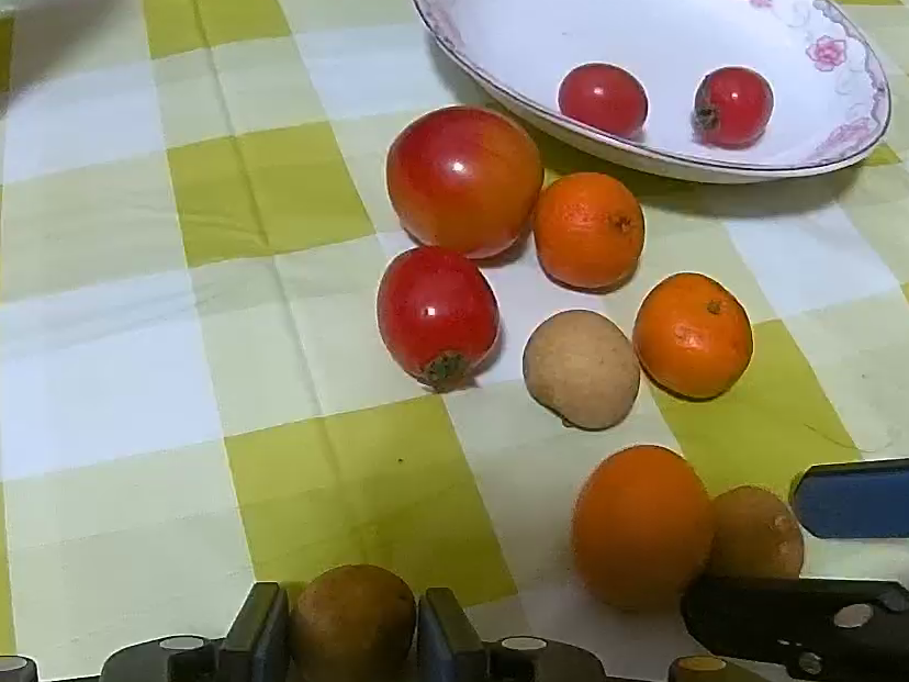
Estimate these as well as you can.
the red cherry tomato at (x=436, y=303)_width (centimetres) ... 3
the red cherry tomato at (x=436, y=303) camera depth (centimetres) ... 19
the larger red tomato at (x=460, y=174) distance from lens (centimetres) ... 21
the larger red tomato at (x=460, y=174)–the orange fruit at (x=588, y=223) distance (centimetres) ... 4
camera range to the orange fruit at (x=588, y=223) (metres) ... 0.21
